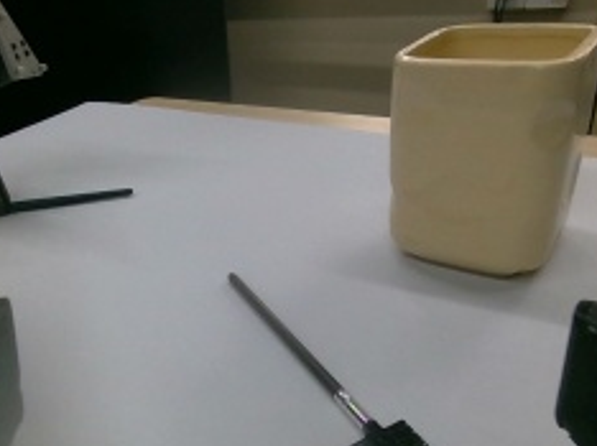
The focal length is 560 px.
Based on the photo, the length of the cream square-sided cup seen at (491, 141) is estimated at 135 mm.
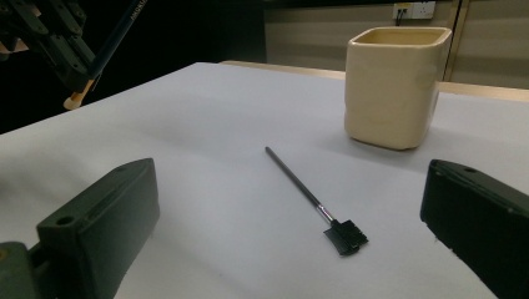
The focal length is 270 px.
Based on the photo, the length of the cup seen at (393, 87) is estimated at 133 mm.
